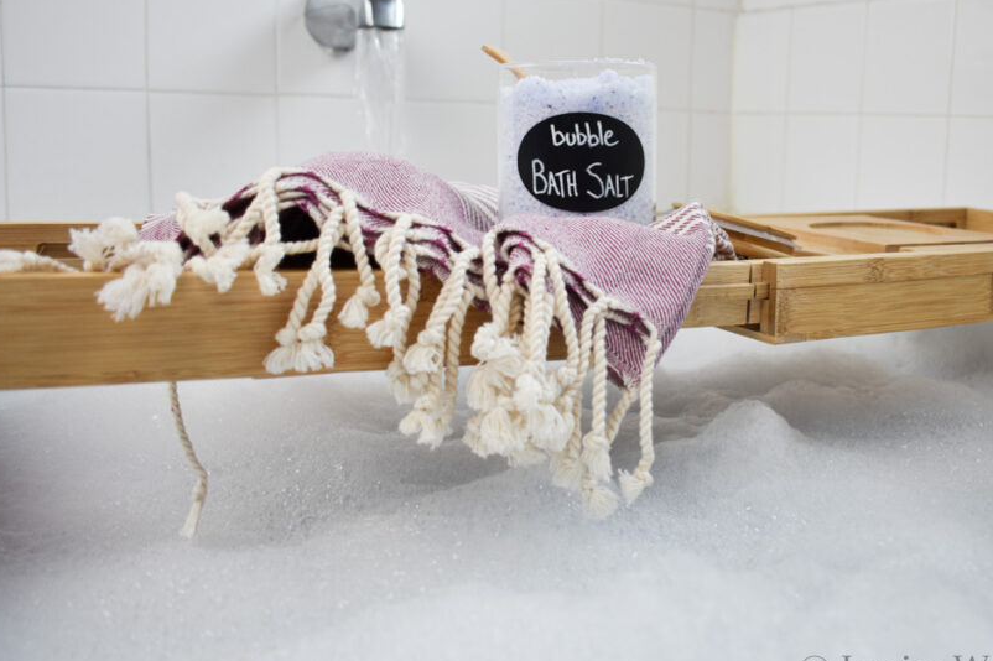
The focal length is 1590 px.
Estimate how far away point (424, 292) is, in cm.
85.1
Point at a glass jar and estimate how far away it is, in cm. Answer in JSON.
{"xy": [577, 139], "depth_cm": 93.1}
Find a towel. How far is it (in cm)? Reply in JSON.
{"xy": [472, 269], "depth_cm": 84.8}
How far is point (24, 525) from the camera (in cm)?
91.2
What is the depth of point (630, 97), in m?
0.94
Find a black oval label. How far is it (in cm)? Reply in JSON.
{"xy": [581, 161], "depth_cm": 93.4}
